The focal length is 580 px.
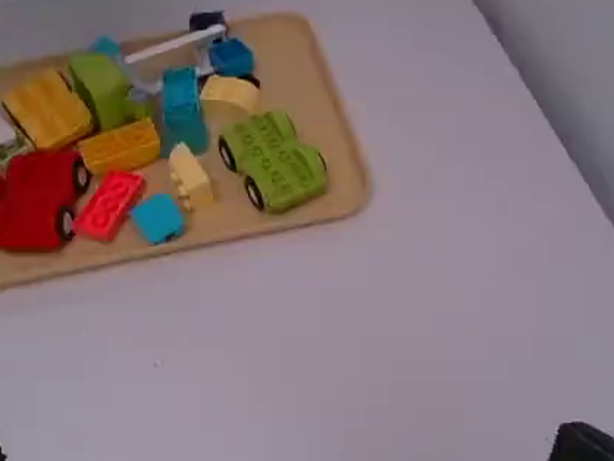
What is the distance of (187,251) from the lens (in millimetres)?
441

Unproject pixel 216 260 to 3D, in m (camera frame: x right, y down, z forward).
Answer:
(-0.069, 0.023, 0.436)

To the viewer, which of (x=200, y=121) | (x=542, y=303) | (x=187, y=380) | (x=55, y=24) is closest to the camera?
(x=187, y=380)

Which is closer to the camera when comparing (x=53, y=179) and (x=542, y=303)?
(x=542, y=303)

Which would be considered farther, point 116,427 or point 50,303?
point 50,303

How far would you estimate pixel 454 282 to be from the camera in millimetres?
418

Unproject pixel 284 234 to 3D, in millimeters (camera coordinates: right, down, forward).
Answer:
(-18, 3, 448)

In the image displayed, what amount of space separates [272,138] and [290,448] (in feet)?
0.79

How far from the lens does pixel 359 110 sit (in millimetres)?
525

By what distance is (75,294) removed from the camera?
422 millimetres

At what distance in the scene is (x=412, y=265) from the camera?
16.82 inches

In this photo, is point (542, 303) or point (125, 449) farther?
point (542, 303)

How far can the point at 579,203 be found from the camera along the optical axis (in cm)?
45.7

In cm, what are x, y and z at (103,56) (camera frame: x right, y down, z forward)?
(-17.5, -14.9, 48.9)

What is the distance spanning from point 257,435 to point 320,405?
0.04 meters

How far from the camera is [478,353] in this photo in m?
0.39

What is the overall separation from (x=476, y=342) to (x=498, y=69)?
0.934 ft

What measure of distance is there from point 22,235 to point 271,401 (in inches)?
8.90

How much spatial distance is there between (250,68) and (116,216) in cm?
19.6

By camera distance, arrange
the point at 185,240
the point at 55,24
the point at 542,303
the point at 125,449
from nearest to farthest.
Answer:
the point at 125,449
the point at 542,303
the point at 185,240
the point at 55,24

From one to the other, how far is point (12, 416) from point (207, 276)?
6.39 inches

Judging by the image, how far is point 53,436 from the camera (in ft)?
1.18

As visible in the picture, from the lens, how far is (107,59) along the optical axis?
0.49m
